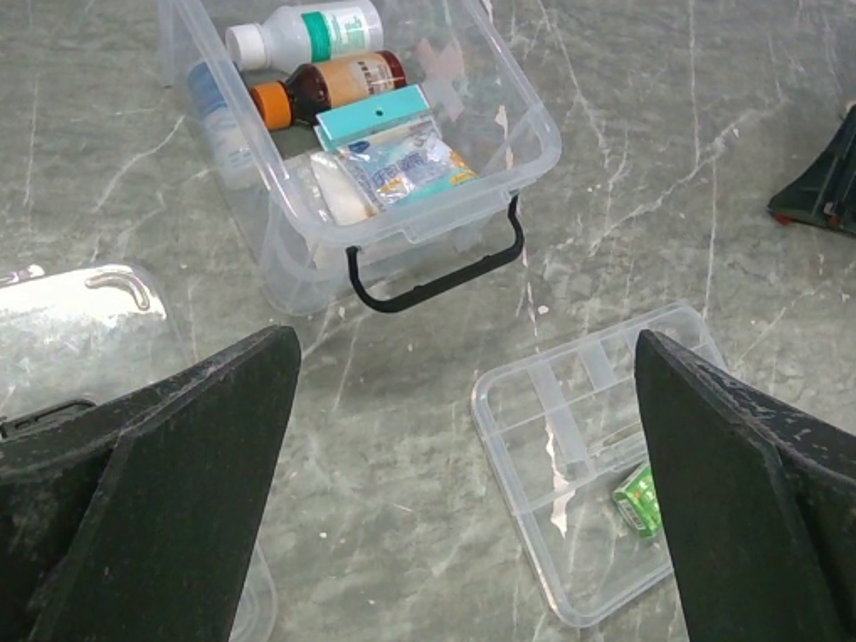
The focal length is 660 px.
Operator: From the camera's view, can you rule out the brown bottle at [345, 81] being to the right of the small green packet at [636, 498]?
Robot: yes
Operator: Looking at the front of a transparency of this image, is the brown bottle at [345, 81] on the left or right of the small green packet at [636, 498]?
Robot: left
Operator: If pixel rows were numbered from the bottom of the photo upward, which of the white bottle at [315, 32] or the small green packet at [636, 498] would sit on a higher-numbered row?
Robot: the white bottle
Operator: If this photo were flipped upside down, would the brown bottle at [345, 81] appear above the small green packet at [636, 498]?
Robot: no
